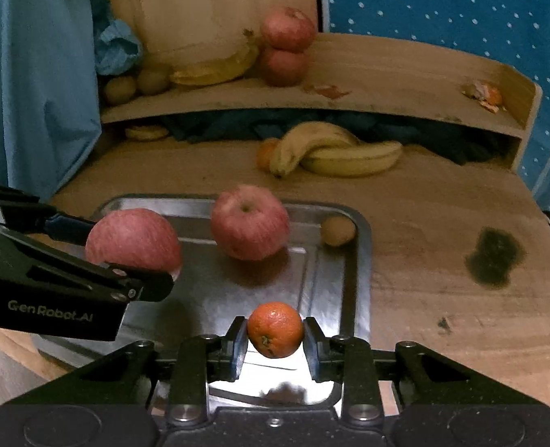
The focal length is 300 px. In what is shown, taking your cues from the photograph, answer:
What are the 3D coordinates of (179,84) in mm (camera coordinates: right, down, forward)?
(-156, -234, 451)

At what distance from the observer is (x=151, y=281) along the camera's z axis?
0.526 ft

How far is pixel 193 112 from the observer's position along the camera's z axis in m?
0.418

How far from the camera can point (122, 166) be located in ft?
1.383

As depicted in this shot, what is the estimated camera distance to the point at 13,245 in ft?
0.288

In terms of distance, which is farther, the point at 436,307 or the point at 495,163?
the point at 495,163

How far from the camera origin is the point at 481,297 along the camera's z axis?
0.702 ft

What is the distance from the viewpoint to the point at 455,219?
283 millimetres

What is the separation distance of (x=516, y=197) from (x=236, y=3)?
48.8cm

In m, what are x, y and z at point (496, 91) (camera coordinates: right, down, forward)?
(0.338, -0.214, 0.343)

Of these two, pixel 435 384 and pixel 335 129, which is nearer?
pixel 435 384

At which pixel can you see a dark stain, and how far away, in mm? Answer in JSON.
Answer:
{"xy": [494, 254], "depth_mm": 245}

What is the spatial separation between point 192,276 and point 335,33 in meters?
0.387

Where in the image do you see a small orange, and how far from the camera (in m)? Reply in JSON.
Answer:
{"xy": [276, 328], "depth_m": 0.130}

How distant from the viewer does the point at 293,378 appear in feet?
0.616

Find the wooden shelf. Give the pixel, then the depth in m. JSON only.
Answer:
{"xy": [393, 92], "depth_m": 0.370}

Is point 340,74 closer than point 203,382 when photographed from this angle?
No

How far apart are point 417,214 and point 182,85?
404 millimetres

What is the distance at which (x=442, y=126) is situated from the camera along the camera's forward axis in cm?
35.2

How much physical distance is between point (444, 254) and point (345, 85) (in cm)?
26.8
